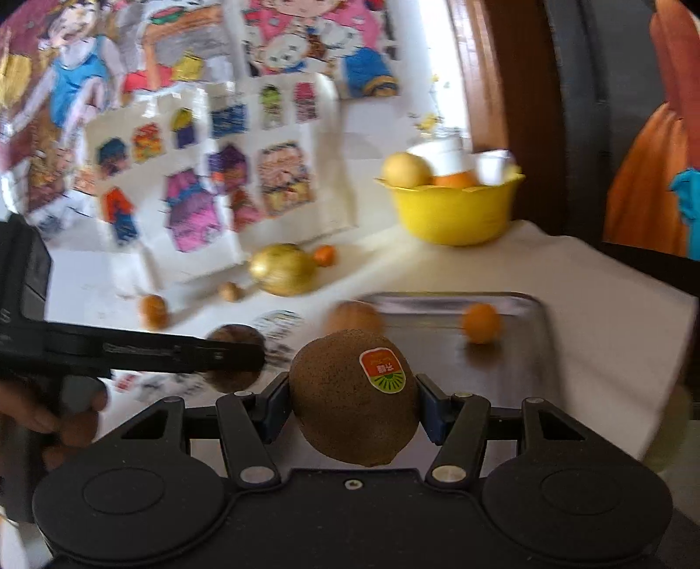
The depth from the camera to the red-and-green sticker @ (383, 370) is 4.6 inches.
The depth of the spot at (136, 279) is 14.7 inches.
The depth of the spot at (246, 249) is 17.5 inches.
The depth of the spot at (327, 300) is 15.2 inches.
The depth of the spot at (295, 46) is 14.5 inches.
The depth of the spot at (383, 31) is 16.1 inches.
